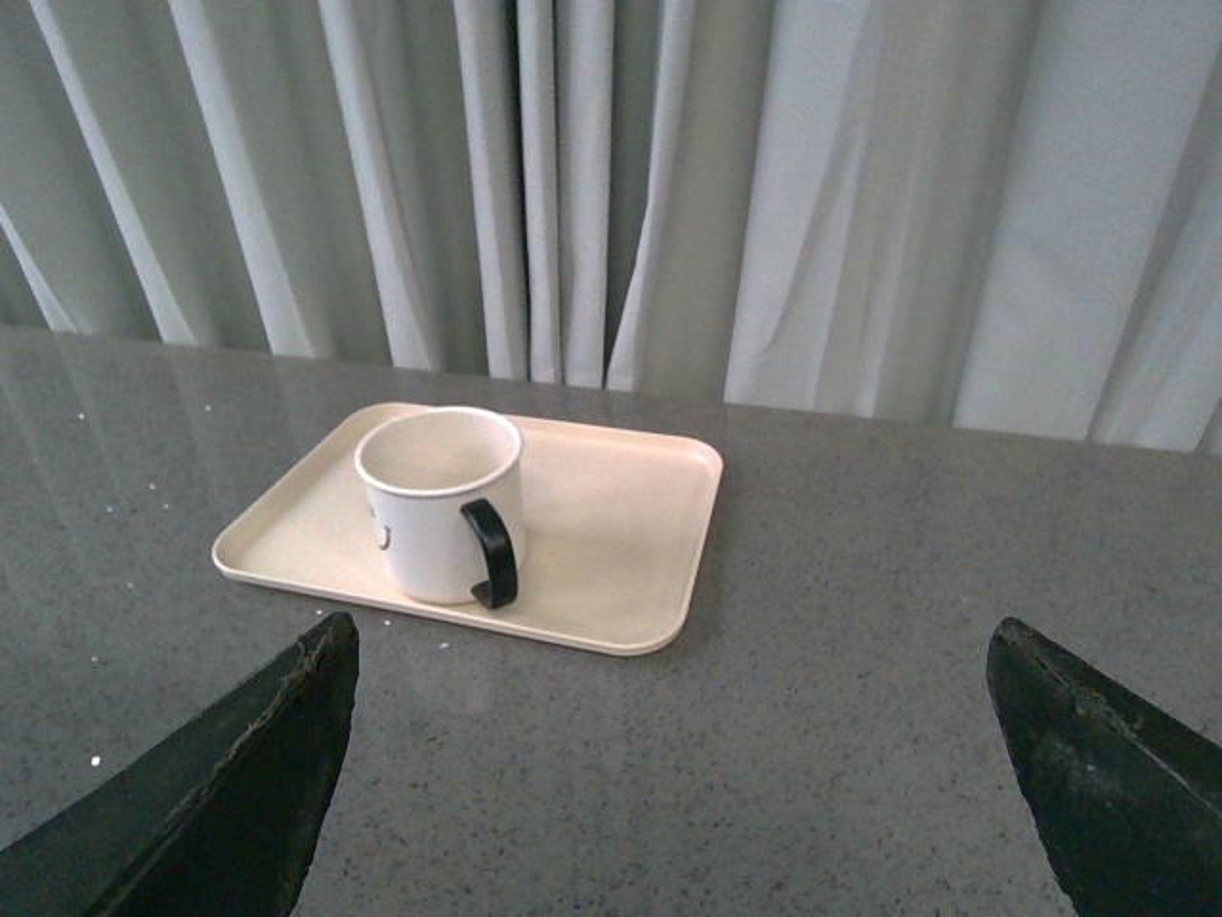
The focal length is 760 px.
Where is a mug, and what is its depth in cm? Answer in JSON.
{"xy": [440, 469], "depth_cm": 47.4}
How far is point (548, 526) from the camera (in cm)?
52.0
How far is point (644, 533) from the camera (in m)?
0.513
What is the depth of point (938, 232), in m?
0.560
